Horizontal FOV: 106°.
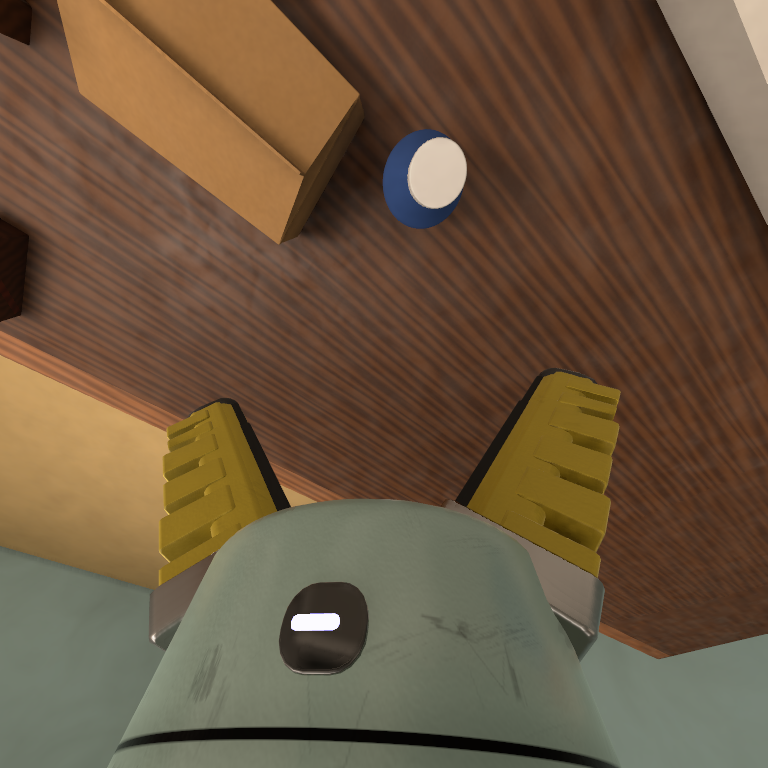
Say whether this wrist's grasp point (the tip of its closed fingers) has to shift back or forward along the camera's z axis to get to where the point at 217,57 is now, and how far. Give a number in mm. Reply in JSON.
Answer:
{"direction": "forward", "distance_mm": 83}

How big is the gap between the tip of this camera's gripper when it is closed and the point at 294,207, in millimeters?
248

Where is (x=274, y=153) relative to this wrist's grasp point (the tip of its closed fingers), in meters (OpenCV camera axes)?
(-0.085, -0.191, 0.104)

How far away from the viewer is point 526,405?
8.9 cm

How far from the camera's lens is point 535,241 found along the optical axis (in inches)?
13.61

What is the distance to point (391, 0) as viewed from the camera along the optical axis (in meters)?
0.247

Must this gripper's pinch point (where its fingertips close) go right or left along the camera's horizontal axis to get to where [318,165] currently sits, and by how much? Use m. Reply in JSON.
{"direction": "left", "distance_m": 0.058}

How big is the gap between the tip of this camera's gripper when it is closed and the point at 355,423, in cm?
39.4

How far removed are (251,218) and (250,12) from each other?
130 mm

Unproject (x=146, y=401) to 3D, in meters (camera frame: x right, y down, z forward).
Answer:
(-0.403, 0.030, 0.485)

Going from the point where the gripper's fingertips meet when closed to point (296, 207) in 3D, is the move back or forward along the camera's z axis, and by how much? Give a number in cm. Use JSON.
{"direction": "forward", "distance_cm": 15.2}

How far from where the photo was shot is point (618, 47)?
260 millimetres

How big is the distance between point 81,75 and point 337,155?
0.645ft

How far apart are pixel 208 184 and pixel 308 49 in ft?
0.432

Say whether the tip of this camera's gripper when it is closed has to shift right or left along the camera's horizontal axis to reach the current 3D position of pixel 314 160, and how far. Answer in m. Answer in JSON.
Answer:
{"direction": "left", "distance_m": 0.061}

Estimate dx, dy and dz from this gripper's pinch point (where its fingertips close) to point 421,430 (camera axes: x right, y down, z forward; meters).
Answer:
(0.067, 0.070, 0.393)

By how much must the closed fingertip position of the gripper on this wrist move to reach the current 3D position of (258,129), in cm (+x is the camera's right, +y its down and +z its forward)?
(-9.4, -20.3, 9.7)

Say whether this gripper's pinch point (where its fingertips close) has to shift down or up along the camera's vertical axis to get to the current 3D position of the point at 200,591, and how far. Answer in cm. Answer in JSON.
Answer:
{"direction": "down", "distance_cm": 2.0}

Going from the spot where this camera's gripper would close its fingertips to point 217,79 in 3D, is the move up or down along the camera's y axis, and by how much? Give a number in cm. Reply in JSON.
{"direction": "up", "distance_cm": 22.8}

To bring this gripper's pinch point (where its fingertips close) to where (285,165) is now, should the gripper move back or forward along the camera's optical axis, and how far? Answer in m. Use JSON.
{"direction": "forward", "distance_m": 0.109}
